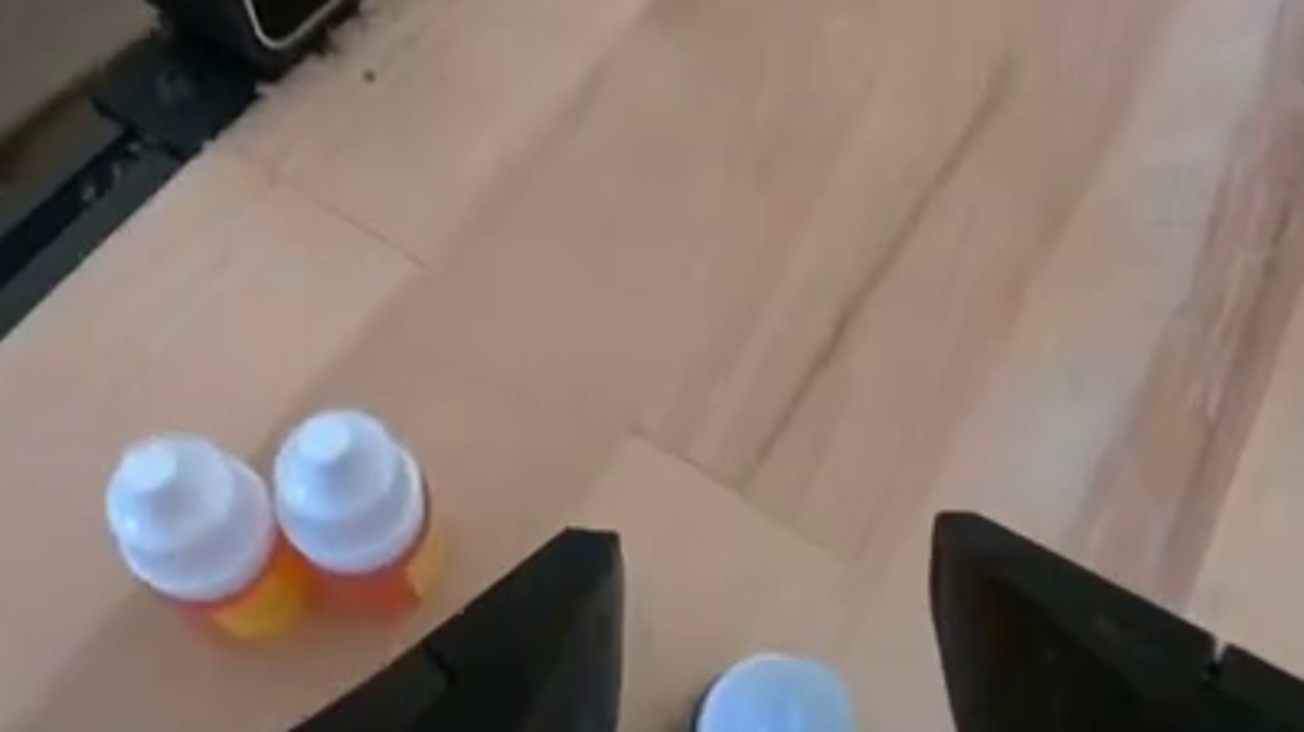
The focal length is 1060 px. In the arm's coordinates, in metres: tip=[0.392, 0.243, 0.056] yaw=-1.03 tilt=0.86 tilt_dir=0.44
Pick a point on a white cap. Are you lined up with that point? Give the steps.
White cap: pixel (772, 730)
Where the gripper would land if lowered straight down: (708, 673)
Offset right in the picture ≈ 0.002 m
Offset up in the picture ≈ -0.014 m
Picture right, in the arm's axes = (cos(yaw), sin(yaw)) = (cos(-1.03), sin(-1.03)) = (0.515, -0.857)
Picture up, in the arm's axes = (-sin(yaw), cos(yaw)) = (0.857, 0.515)
Move = offset right × picture right + offset up × picture up = 0.002 × (0.515, -0.857) + (-0.014) × (0.857, 0.515) = (-0.011, -0.009) m
Goal = tip + move = (0.392, 0.243) + (-0.011, -0.009) = (0.381, 0.234) m
Length of the move = √((-0.011)² + (-0.009)²) = 0.014 m
Lined up (within 0.02 m)? 0.014 < 0.02, so yes
